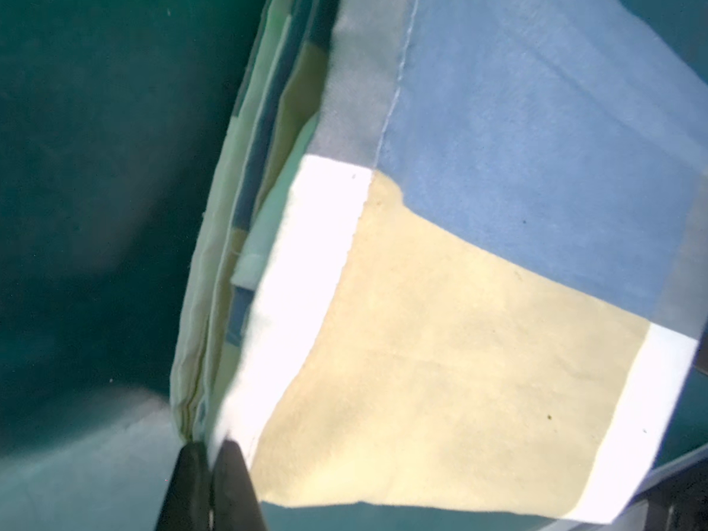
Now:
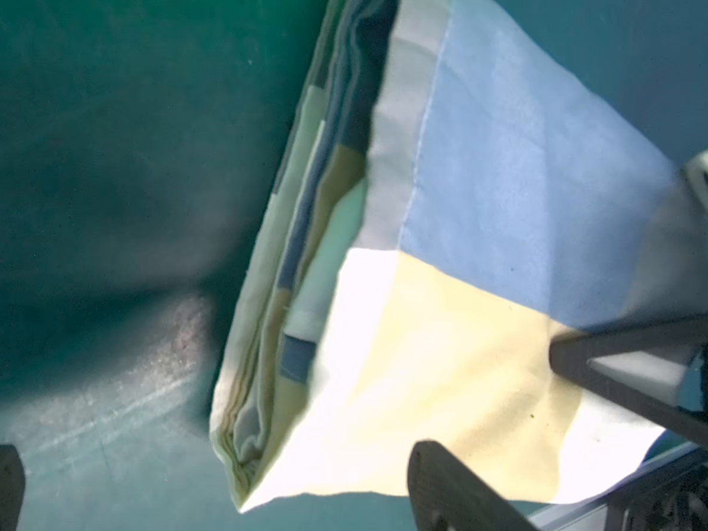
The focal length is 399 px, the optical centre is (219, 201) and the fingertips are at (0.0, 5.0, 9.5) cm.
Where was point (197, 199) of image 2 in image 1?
[113, 188]
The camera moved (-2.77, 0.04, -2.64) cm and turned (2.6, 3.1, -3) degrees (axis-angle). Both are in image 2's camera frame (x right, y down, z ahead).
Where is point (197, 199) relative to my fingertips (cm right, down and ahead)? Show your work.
In image 1: (113, 188)
Lens distortion: small
Without the rotation = (113, 188) rotated by (-2.6, -3.1, 3) degrees = (90, 200)
Parallax in x = 90 - 197 = -107 px
Pixels from centre = 90 - 219 = -129 px
Depth = (focal length * move right - pixels from centre * move ahead) / parallax = (399 * (-2.77) - (-129) * (-2.64)) / (-107) = (-1105.23 - 340.56) / (-107) = -1445.79 / (-107) = 13.5 cm
Right of the camera = (x - centre x) * depth / focal length = (197 - 219) * 13.5 / 399 = -0.7 cm
Down from the camera = (y - centre y) * depth / focal length = (199 - 201) * 13.5 / 399 = -0.1 cm
Offset = (right, down, depth) - fingertips = (-0.7, -0.1, 13.5) - (0.0, 5.0, 9.5) = (-0.7, -5.1, 4.0) cm
Between the fingers? no
